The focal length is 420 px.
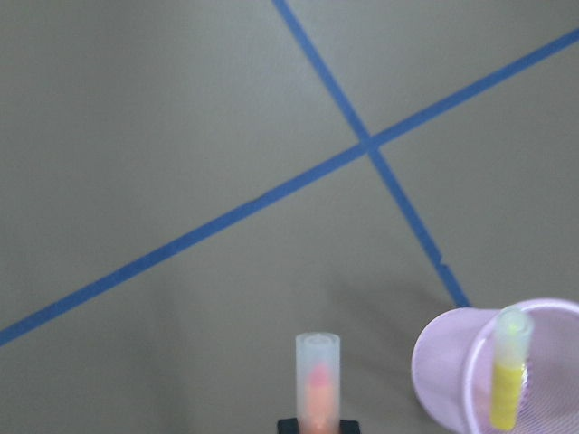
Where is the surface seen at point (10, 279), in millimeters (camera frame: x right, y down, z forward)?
(-205, 45, 308)

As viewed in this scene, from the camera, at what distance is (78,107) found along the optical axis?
0.333m

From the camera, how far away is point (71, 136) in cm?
32.8

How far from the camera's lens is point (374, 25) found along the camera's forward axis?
1.142 feet

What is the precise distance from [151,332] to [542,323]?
249mm

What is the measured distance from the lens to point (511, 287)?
31.0 centimetres

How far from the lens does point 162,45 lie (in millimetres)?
343

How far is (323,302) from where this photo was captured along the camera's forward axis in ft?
1.007

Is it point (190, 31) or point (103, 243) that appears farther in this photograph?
point (190, 31)

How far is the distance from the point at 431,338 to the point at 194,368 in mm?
165

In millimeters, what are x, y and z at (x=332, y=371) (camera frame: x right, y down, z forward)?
(16, 58, 159)

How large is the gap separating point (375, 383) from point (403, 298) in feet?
0.207

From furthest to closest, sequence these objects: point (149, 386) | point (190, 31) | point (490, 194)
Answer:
point (190, 31) → point (490, 194) → point (149, 386)

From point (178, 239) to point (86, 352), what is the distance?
0.102 meters

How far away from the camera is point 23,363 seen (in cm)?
29.7

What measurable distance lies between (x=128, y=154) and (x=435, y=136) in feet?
0.789

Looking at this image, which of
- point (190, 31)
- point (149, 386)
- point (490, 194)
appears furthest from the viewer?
point (190, 31)

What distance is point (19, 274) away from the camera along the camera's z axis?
1.013ft

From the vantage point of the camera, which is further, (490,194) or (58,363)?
(490,194)

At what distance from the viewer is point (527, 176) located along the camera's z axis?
326 mm

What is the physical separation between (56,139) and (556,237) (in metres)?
0.393

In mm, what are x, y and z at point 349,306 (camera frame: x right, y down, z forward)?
(44, 64, 306)

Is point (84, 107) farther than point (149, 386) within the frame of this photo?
Yes
